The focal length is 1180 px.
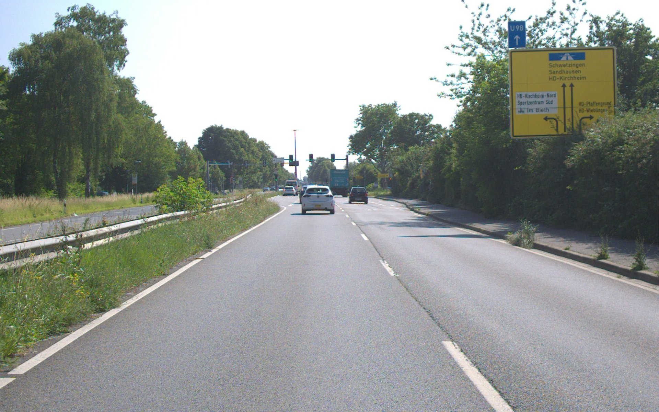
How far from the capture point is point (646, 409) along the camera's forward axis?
821cm

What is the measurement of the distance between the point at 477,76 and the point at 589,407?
147ft

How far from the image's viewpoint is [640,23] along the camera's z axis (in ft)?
151

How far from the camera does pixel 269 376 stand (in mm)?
9226

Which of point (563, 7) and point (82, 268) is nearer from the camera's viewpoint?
point (82, 268)

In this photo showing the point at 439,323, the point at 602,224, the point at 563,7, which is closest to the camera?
the point at 439,323

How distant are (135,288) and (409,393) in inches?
302

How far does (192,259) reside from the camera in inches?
878

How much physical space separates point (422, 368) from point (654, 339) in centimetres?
326

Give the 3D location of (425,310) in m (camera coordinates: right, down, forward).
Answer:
(1.19, 1.30, 14.16)

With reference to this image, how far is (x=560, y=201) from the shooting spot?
3815 cm

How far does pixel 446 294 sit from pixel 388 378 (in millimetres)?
7023

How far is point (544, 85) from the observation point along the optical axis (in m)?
39.8

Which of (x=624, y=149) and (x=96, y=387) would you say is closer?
(x=96, y=387)

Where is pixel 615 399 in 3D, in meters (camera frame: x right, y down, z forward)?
(2.09, 1.42, 8.52)

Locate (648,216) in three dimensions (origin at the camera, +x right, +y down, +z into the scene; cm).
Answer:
(762, 34, 2789)

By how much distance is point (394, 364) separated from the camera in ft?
32.7

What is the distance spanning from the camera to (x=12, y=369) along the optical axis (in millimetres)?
9466

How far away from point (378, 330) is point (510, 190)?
3840 cm

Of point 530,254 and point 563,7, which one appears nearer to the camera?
point 530,254

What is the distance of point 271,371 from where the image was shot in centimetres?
962

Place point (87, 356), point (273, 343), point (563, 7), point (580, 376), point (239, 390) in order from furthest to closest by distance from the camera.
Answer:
point (563, 7) → point (273, 343) → point (87, 356) → point (580, 376) → point (239, 390)

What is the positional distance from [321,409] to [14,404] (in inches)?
83.7
